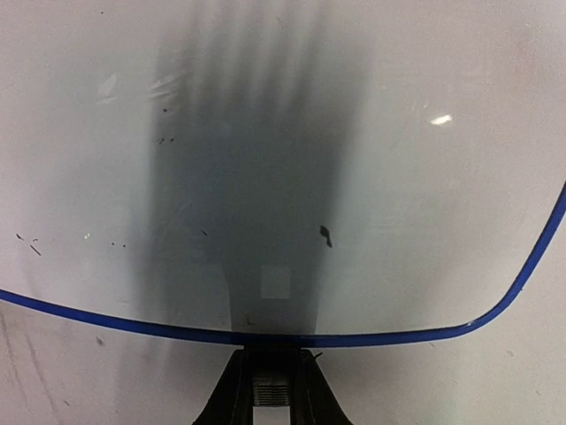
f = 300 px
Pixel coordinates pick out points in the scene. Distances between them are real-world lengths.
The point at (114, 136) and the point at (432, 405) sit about 146 mm from each other.
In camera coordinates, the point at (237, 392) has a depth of 66 mm.
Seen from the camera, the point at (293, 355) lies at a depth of 84 mm.
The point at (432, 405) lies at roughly 89 mm from the camera.
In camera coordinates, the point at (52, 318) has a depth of 91 mm.
